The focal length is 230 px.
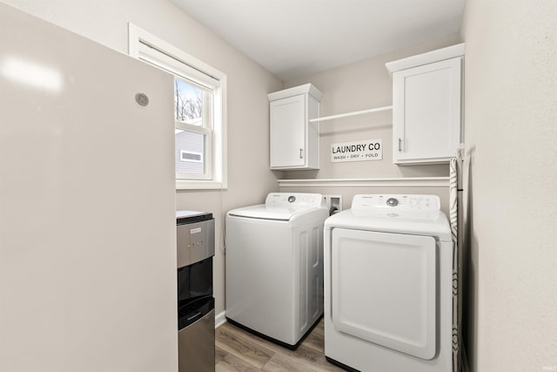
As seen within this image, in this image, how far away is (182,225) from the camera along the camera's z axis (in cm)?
122

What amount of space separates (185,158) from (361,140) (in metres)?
1.74

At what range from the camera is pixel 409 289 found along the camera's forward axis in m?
1.33

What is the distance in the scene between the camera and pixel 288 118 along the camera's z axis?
2.57 metres

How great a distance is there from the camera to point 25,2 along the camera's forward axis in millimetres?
1096

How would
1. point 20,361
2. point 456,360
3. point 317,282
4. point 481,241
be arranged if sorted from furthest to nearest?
point 317,282
point 456,360
point 481,241
point 20,361

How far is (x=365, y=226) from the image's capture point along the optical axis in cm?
145

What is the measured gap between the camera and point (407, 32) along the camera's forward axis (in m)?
2.02

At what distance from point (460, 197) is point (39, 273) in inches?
90.0

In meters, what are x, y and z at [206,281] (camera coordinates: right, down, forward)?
(-0.43, 0.58, 1.41)

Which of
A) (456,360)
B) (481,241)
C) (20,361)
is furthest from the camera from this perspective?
(456,360)

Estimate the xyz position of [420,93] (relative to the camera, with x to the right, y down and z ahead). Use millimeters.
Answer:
(1147, -743, 1883)

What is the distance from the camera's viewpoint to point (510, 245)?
670mm

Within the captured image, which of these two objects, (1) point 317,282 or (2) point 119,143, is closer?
(2) point 119,143

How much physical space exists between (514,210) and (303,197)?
1.79 metres

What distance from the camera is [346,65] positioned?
8.32ft

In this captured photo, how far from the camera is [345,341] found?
1550 mm

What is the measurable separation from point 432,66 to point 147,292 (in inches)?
92.6

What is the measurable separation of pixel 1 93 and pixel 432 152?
7.50 ft

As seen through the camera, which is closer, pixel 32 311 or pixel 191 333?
pixel 32 311

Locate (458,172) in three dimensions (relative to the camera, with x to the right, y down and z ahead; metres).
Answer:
(1.29, -0.10, 1.68)

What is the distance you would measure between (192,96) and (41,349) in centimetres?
189

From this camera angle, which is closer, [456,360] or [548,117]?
[548,117]
